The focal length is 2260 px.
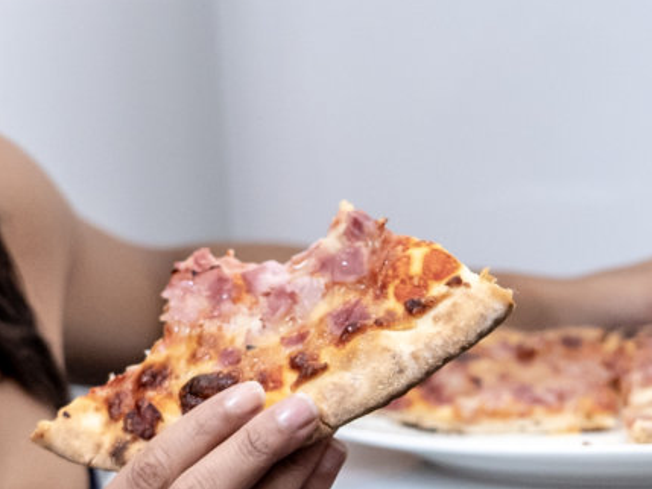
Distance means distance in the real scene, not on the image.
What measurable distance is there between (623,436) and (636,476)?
0.08 ft

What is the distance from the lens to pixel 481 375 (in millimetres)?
1323

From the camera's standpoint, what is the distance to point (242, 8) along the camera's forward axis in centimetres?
156

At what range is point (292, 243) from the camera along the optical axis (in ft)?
4.91

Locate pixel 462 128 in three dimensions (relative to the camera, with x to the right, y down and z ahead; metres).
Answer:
(0.09, -0.08, 1.54)

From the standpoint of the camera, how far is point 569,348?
1.37 meters

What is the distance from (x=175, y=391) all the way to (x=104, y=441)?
4 cm

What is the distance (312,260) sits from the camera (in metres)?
0.97

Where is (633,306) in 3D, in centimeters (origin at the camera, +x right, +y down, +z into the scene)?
(20, 4, 145)

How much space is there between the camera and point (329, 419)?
833 millimetres

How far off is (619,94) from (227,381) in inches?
26.6

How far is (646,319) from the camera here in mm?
1446

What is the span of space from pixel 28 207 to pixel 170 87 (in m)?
0.48

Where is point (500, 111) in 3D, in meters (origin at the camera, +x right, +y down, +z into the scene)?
(0.12, -0.09, 1.53)

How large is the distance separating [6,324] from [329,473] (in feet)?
1.17

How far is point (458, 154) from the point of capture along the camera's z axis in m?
1.54

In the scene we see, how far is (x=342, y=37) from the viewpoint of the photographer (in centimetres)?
154
